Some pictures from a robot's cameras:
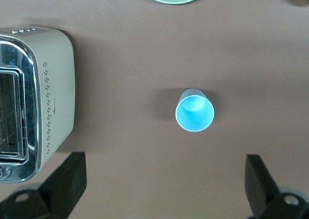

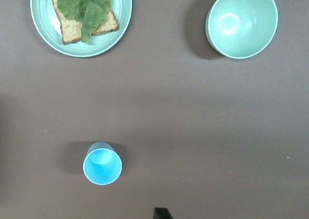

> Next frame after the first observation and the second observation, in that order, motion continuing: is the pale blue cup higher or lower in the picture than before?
lower
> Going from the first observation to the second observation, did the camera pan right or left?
right
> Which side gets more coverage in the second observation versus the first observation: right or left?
right
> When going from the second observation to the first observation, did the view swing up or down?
down
